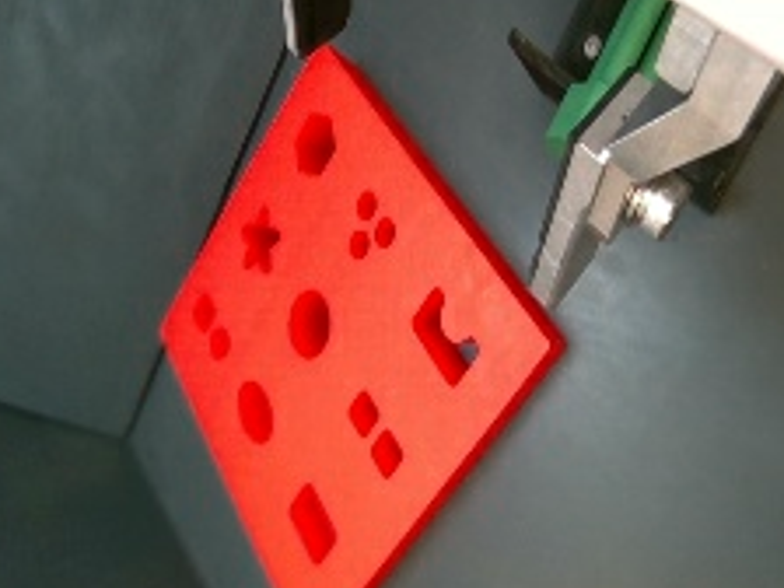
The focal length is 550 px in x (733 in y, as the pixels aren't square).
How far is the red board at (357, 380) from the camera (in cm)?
39.4
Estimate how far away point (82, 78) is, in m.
0.444
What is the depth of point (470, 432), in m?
0.321
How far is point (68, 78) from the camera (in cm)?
44.2
